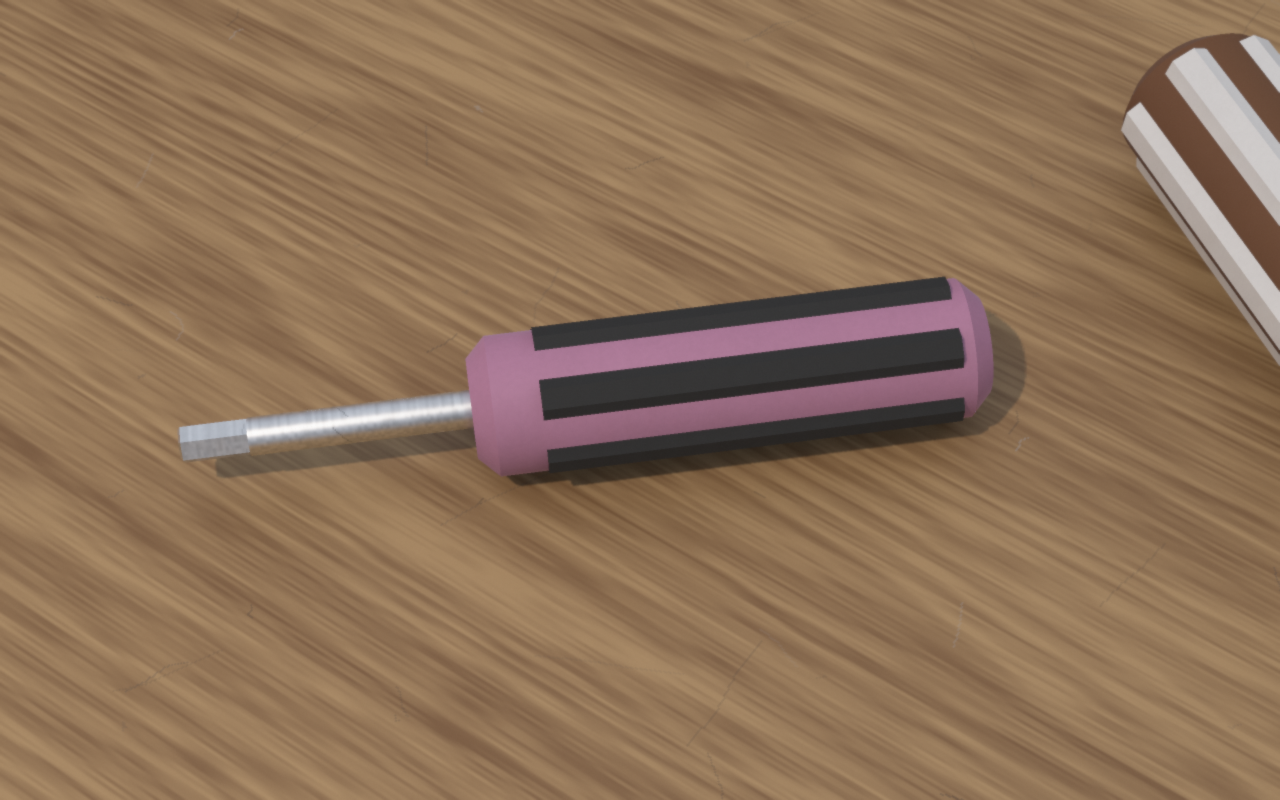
| measured depth of the spot at pixel (183, 383) | 38.2 centimetres. |
| measured depth of the screwdriver at pixel (677, 383) | 35.4 centimetres. |
| distance from camera to the spot at pixel (1210, 158) | 37.4 centimetres. |
| depth to the spot at pixel (614, 372) | 35.4 centimetres. |
| lens-to-spot at pixel (823, 292) distance | 36.2 centimetres. |
| line length the spot at pixel (1210, 158) to the screwdriver at pixel (677, 383) | 9.0 centimetres. |
| distance camera to the spot at pixel (485, 462) | 36.1 centimetres. |
| the spot at pixel (812, 342) camera depth | 35.6 centimetres. |
